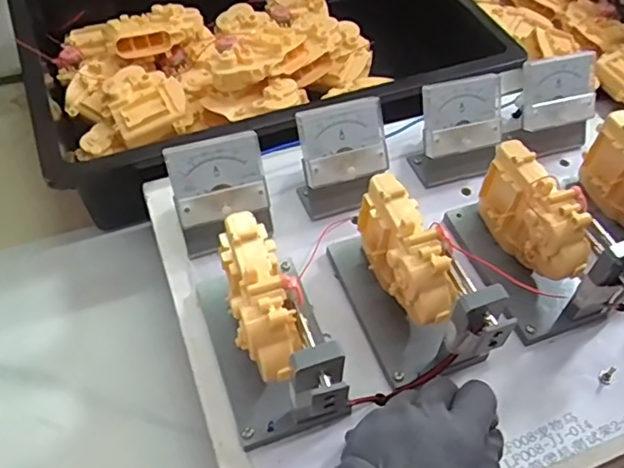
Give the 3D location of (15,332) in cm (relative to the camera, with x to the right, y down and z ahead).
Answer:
(-23.4, 7.8, 47.2)

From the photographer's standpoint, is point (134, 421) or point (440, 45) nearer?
point (134, 421)

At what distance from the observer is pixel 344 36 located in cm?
64.0

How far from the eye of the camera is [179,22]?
609mm

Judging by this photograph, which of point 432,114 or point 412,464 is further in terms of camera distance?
point 432,114

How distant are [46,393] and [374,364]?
250 millimetres

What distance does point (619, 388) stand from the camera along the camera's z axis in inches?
14.54

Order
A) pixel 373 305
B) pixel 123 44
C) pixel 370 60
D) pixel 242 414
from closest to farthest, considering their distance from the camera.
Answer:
1. pixel 242 414
2. pixel 373 305
3. pixel 123 44
4. pixel 370 60

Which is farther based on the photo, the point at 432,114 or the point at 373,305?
the point at 432,114

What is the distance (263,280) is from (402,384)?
0.376 ft

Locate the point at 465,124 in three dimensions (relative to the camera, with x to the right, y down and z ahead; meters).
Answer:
(0.122, -0.088, 0.459)

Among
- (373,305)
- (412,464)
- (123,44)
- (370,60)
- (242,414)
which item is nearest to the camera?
(412,464)

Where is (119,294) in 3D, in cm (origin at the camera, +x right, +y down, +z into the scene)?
(-15.9, 5.0, 49.1)

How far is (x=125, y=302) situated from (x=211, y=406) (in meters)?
0.160

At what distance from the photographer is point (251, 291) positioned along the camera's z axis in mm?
321

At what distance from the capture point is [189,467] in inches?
15.48

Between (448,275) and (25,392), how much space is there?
0.327 m

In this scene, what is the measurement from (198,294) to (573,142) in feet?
1.128

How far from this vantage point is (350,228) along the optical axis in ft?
1.476

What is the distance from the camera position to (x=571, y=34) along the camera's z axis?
0.688m

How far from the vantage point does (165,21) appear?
1.994 feet

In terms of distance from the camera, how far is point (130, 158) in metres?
0.482

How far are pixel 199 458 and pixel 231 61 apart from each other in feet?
1.107
